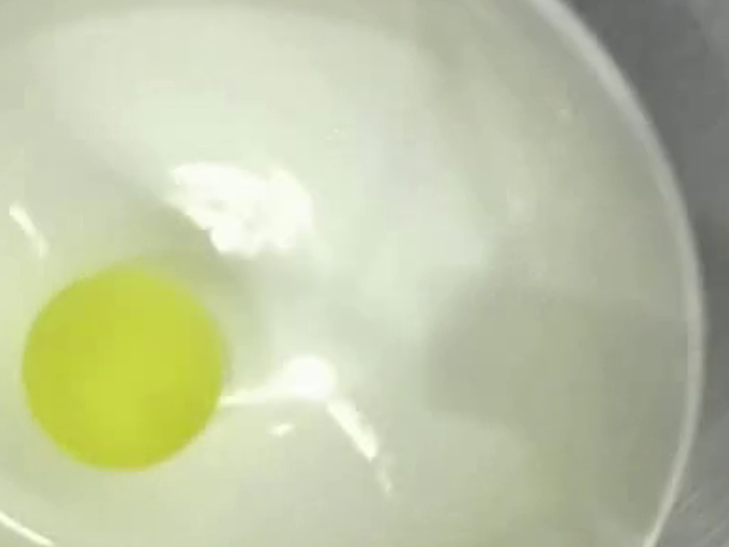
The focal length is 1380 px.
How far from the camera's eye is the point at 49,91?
10.35 inches

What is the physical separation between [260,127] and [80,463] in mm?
81

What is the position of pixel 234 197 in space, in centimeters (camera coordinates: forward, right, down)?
(27.7, -2.6, -1.5)

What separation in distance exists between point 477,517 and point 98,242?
94 millimetres

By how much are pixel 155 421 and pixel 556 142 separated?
9.7 centimetres

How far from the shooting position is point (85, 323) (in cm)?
26.8

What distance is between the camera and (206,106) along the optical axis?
268 millimetres

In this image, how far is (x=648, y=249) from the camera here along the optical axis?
0.22 m

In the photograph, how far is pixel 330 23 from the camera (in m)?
0.25

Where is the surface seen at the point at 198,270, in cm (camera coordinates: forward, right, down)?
(28.2, -3.4, 0.0)

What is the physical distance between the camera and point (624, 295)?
23.7cm

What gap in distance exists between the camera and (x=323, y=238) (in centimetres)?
28.1

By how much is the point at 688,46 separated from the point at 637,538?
101 millimetres

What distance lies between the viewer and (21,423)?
285mm

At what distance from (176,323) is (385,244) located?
0.04 meters

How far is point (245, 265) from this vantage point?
28.3 centimetres

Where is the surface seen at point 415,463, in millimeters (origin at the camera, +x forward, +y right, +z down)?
(285, 10, 39)
